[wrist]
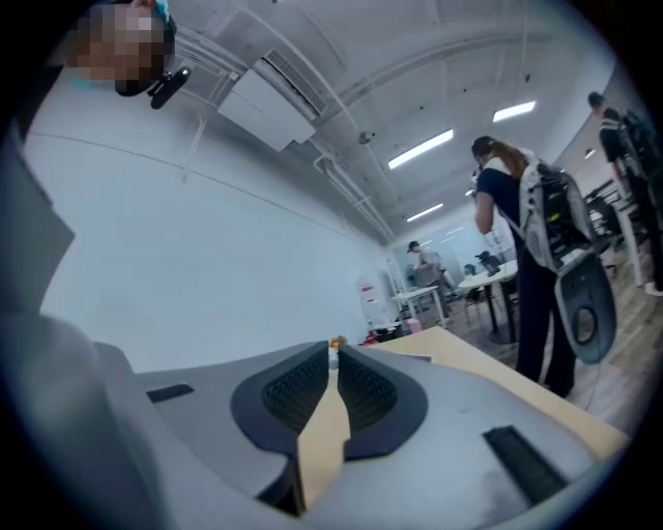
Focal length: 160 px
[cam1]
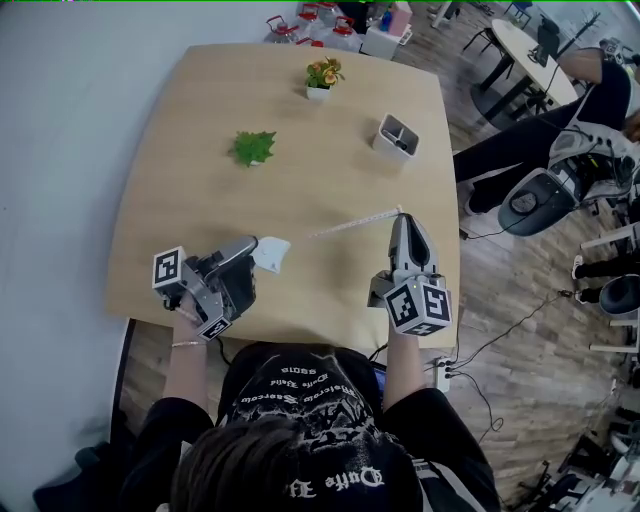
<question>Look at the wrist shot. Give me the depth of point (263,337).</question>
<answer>roughly 0.98 m</answer>
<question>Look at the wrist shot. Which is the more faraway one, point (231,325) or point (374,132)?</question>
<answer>point (374,132)</answer>
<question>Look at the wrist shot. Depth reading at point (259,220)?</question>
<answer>roughly 1.37 m</answer>
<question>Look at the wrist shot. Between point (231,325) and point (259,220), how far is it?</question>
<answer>roughly 0.95 m</answer>
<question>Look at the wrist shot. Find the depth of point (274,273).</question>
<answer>roughly 1.30 m</answer>
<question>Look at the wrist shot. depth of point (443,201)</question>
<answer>roughly 4.78 m</answer>
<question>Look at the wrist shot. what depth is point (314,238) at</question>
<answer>roughly 2.07 m</answer>
